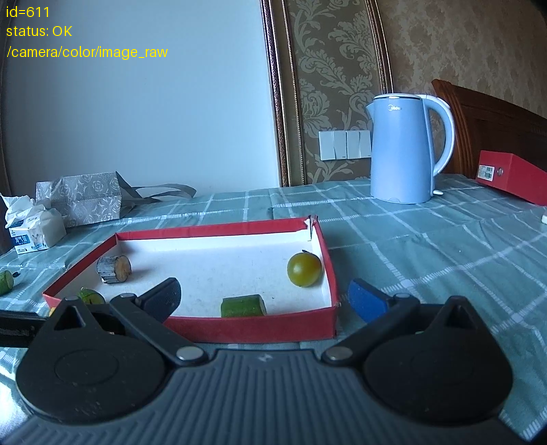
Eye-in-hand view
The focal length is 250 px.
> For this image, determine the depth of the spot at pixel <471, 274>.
22.0 centimetres
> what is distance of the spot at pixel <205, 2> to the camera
60.9 centimetres
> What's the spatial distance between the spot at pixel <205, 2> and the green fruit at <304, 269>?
88.7 centimetres
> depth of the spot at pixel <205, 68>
69.0 centimetres
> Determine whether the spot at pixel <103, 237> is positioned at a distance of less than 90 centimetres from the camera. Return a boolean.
True
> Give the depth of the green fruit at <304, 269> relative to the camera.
24.5 centimetres
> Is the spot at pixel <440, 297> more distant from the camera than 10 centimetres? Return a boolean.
True
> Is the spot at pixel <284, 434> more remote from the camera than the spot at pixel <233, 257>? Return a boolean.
False
